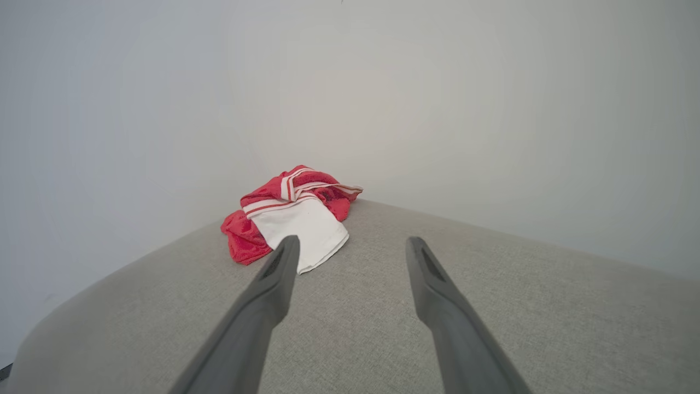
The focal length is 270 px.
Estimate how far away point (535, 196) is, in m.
0.458
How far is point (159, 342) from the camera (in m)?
0.262
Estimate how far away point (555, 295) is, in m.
0.241
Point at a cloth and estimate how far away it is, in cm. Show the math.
Location: (297, 206)
Edges: (240, 205), (348, 237)
Span in pixels = √((348 - 240)² + (237 - 205)²) = 113 px
Physical span ≈ 14.9 cm
Distance = focal length · physical span / span in pixels = 270 · 14.9 / 113 = 35.6 cm
